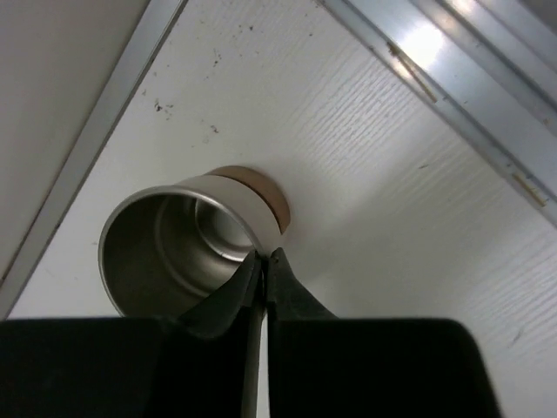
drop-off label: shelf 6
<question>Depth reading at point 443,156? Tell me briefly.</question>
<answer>The scene depth at point 443,156 is 7.0 inches.</answer>
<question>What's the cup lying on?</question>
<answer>It's lying on a pale, scuffed flat surface, next to a metal rail.</answer>
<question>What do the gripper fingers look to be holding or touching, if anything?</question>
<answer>The rim of the metal cup</answer>
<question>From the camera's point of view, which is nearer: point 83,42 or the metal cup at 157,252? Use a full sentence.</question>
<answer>Between point 83,42 and the metal cup at 157,252, the one that comes first in depth is the metal cup at 157,252.</answer>
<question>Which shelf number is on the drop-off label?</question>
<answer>Shelf 6</answer>
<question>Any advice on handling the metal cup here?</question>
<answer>Grip it gently by the wall so the smooth metal doesn't slip or dent.</answer>
